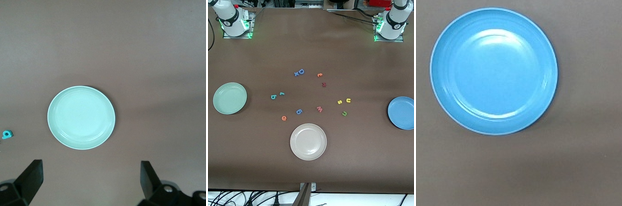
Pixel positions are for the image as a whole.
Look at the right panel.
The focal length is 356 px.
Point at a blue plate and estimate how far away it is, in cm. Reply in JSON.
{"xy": [493, 69], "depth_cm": 56.6}
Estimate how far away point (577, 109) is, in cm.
58.3
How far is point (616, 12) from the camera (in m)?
0.557
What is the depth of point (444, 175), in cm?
60.2
